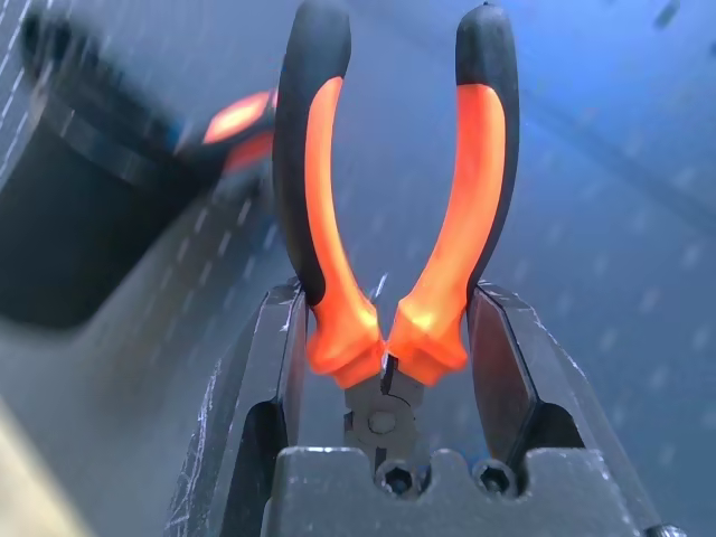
- Which is nearer in depth, the spot at (639, 435) or the spot at (147, 366)?
(A) the spot at (639, 435)
(B) the spot at (147, 366)
- A
- What's the distance to the spot at (512, 74) from the camera position?
(A) 11.2 cm
(B) 23.5 cm
(C) 16.2 cm
- A
- I'm trying to figure out how much farther back the spot at (88, 38) is than the spot at (281, 366). Any idea?
(A) 28.2 cm
(B) 19.8 cm
- B
